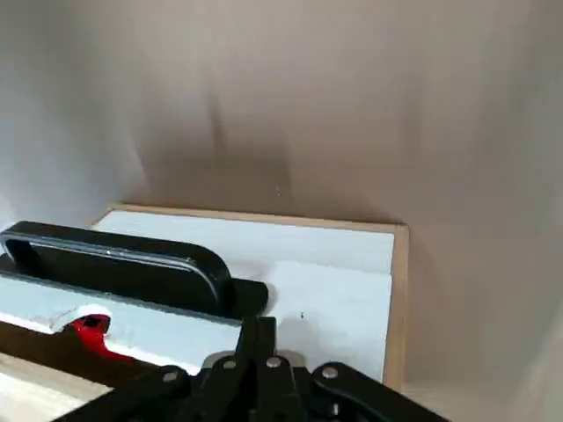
**Question:** From the camera, how far is the red toy car located at (91, 328) in inches? Say it as you would aloud.
**Answer:** Eight inches

**Question:** Now find how far the red toy car located at (91, 328) is from the spot at (35, 112). [inches] Say it as you would aloud.
**Answer:** Twelve inches

**Question:** Where along the depth axis is the drawer located at (290, 290), counting from the camera in inches? Say it as you would aloud.
**Answer:** Nine inches

